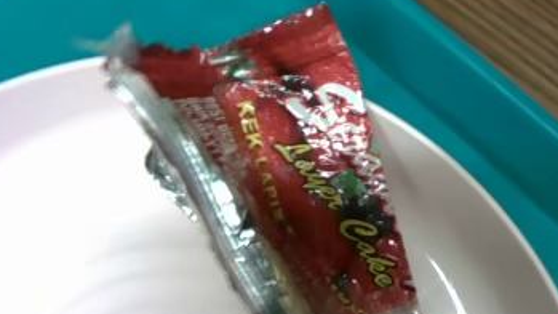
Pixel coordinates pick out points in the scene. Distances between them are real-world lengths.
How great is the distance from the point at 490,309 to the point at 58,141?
0.362 feet

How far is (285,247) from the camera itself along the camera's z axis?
8.2 cm

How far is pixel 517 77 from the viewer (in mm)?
143

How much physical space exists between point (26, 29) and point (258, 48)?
0.094m

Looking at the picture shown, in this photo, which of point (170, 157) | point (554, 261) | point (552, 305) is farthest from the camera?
point (554, 261)

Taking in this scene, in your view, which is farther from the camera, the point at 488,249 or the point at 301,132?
the point at 488,249

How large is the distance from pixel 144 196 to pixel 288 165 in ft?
0.198

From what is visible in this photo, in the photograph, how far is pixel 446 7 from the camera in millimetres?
151

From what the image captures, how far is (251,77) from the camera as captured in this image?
0.089m

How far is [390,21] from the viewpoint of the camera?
136mm

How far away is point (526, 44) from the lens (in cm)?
14.6

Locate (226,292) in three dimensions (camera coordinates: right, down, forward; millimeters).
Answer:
(-12, 33, 127)

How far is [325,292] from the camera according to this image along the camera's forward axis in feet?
0.270

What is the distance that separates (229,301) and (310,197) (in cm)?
5.3

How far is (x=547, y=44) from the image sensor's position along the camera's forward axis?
0.477ft

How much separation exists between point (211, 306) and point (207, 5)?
0.084m

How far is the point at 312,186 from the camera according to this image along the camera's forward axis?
8.5 centimetres

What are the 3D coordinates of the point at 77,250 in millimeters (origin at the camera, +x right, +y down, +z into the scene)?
(-49, 23, 132)

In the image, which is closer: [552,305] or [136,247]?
[552,305]

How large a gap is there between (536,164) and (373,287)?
69mm

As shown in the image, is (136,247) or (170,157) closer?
(170,157)

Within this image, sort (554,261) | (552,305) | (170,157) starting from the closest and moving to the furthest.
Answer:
(170,157) < (552,305) < (554,261)

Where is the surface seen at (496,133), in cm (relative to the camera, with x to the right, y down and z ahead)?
(5.7, -0.6, 13.0)
